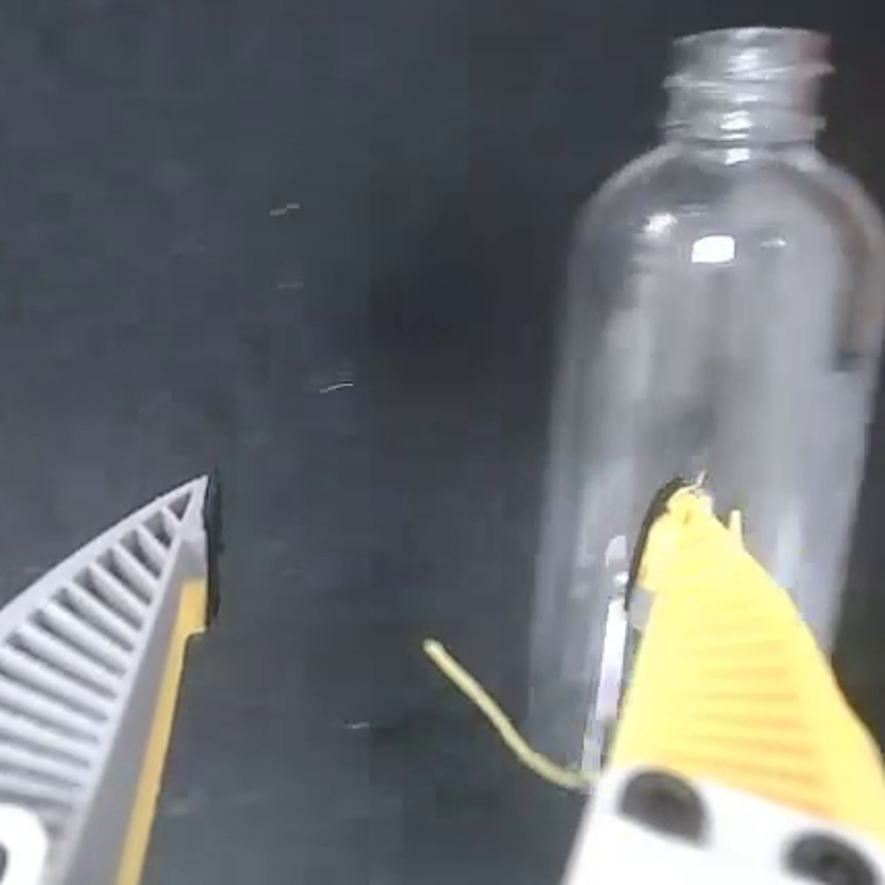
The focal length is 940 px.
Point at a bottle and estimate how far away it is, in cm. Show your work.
Location: (669, 349)
Edges: (557, 381), (865, 425)
Size in pixels = √((865 - 557)² + (425 - 381)²) = 311 px
True size ≈ 5.2 cm
Depth = focal length · true size / size in pixels = 940 · 5.2 / 311 = 15.7 cm
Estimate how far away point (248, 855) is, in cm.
18.3
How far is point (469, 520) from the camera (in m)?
0.17
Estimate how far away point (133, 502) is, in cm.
17.2
